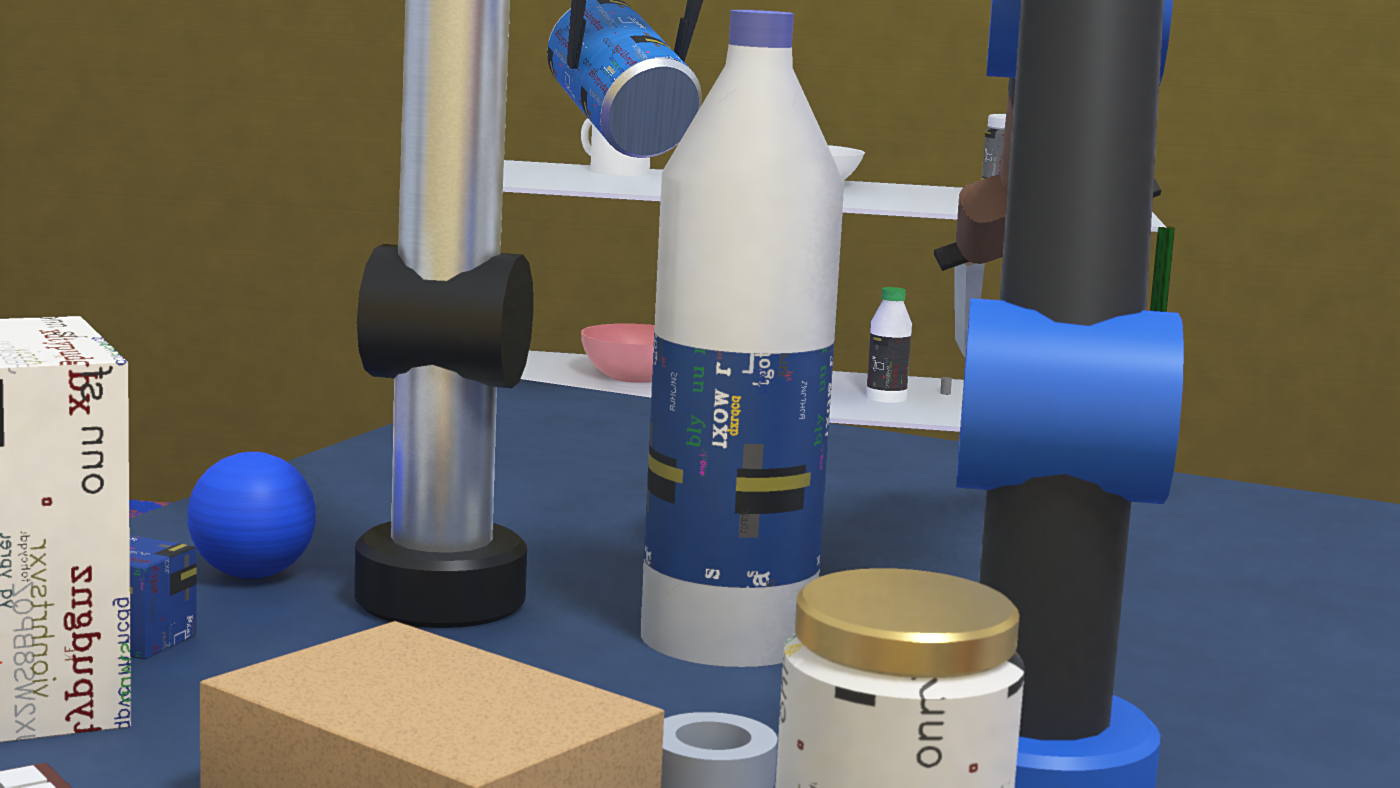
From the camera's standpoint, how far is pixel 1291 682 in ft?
3.444

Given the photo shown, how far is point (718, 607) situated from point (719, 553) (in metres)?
0.027

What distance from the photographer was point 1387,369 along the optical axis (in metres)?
3.747

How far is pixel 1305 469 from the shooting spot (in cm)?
379.7

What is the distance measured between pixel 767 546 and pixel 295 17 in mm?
2969

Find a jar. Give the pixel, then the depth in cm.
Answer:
(900, 684), 68.2 cm

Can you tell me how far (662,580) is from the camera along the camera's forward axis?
40.91 inches

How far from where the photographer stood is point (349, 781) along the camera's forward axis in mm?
786

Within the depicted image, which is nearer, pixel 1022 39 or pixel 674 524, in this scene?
pixel 1022 39

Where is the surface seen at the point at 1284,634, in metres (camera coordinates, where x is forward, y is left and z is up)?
(1.124, -0.308, -0.127)

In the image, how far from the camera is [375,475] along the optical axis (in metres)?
1.348

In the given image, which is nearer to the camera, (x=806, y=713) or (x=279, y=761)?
(x=806, y=713)

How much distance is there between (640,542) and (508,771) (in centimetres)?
47.6

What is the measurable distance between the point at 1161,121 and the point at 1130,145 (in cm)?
292.8

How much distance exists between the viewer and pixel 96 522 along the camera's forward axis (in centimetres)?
89.1

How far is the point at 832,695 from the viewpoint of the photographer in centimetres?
68.9

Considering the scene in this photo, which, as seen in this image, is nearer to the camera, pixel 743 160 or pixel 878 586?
pixel 878 586

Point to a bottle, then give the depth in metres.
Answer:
(741,361), 0.999 metres

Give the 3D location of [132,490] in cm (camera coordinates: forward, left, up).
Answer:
(401.1, 106.9, -18.2)
